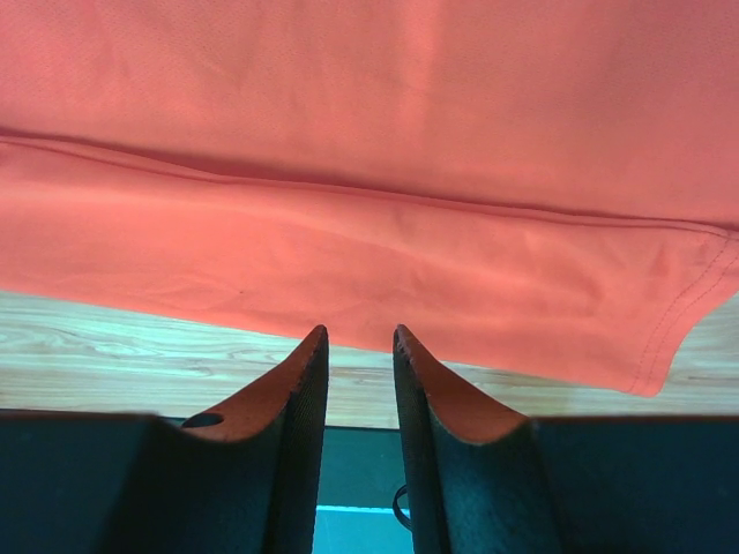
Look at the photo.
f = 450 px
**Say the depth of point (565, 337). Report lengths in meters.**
0.263 m.

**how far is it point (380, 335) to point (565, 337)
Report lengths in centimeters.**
10.9 cm.

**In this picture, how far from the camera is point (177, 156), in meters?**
0.200 m.

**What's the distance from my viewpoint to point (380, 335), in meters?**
0.267 m.

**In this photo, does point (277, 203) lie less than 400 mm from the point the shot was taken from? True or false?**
True.

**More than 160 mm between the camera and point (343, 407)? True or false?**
True.

